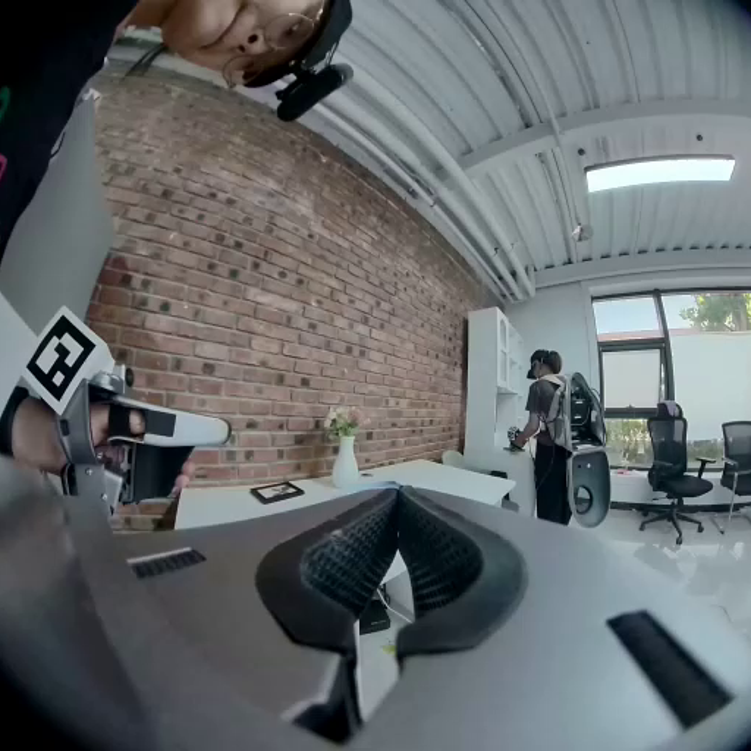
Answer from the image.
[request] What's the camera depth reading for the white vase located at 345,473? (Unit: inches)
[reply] 32.1
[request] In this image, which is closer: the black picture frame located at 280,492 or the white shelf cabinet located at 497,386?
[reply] black picture frame
